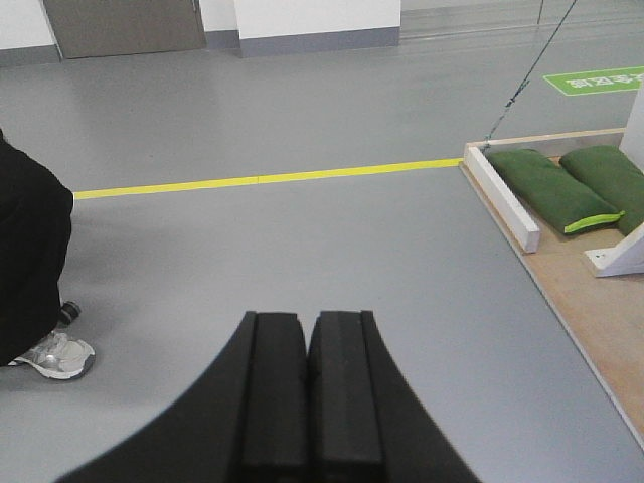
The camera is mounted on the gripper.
Looking through the camera, the spot at pixel (383,95) is about 2.45 m away.
As for the spot at pixel (376,431) and the spot at pixel (487,233), the farther away is the spot at pixel (487,233).
Of the spot at pixel (284,57) and the spot at pixel (579,176), the camera is closer to the spot at pixel (579,176).
